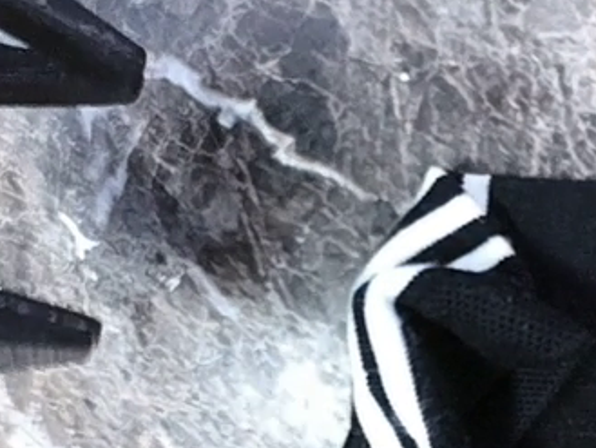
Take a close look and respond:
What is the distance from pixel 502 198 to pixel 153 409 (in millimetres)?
89

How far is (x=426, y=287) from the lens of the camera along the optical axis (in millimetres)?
84

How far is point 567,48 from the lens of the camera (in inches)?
3.57

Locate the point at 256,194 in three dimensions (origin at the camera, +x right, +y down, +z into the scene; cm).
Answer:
(-0.8, -0.6, 12.2)

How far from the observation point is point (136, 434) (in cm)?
13.6

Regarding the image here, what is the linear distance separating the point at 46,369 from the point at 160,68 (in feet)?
0.277

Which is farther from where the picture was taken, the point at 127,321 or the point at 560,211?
the point at 127,321

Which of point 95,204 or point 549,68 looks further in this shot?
point 95,204

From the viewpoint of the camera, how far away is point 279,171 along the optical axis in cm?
11.9

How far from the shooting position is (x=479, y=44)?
0.099 metres

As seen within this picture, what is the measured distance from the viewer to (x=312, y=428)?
0.360 feet

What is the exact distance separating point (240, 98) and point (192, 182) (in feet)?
0.066

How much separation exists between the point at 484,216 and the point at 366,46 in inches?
1.60

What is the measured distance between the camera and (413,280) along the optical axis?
0.085m

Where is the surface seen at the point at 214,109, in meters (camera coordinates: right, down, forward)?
(-0.018, -0.024, 0.130)

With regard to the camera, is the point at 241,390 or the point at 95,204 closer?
the point at 241,390

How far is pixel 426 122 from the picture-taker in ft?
0.338

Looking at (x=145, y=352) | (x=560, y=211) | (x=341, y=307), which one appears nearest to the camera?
(x=560, y=211)

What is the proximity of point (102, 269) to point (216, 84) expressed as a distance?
0.052 meters

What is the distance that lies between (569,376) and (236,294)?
6.6 centimetres

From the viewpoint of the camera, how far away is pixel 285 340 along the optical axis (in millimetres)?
115

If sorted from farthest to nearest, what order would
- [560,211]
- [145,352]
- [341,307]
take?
[145,352] > [341,307] > [560,211]

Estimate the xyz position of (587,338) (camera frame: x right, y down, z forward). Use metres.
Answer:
(0.040, 0.016, 0.079)
